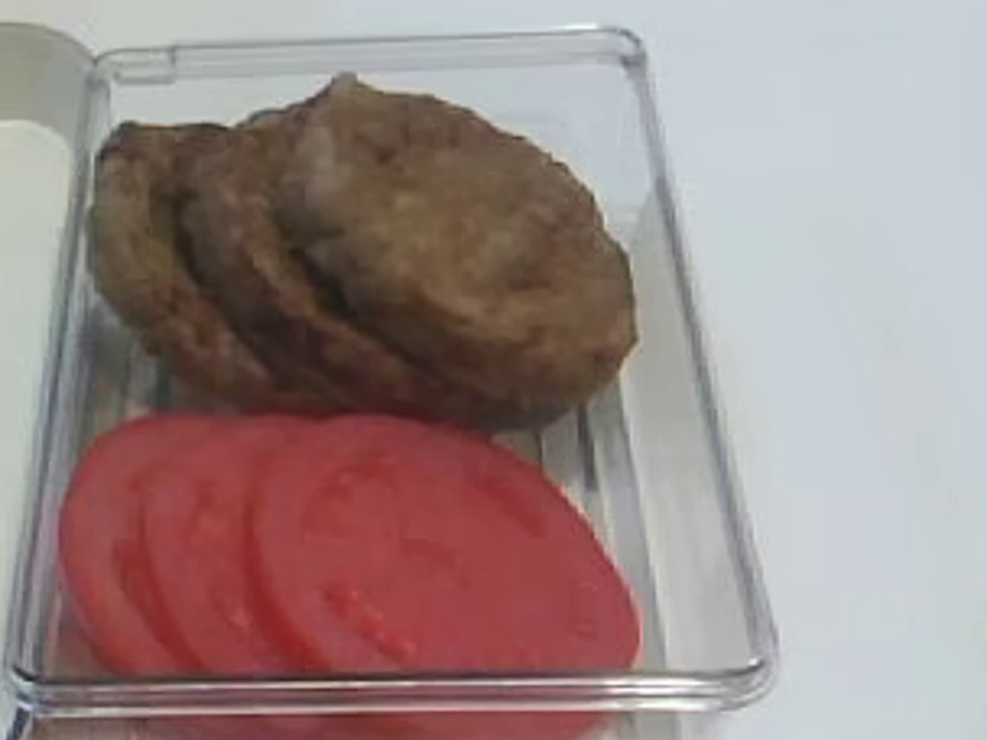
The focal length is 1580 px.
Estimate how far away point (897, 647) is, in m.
0.33
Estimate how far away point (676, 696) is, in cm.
26.8
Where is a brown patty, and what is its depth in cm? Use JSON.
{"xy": [459, 238], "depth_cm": 34.5}
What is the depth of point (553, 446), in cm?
36.0
